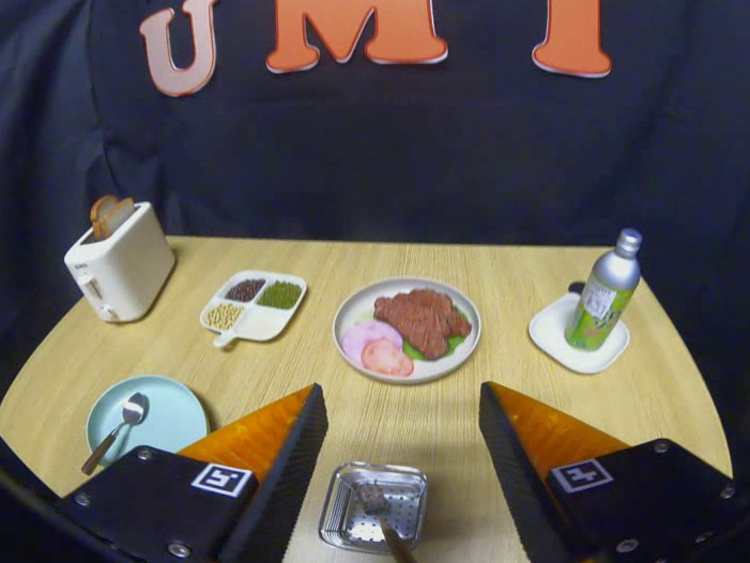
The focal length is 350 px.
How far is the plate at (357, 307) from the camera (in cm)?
50.7
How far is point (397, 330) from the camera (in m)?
0.48
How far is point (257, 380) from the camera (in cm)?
41.7
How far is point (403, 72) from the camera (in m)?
0.56
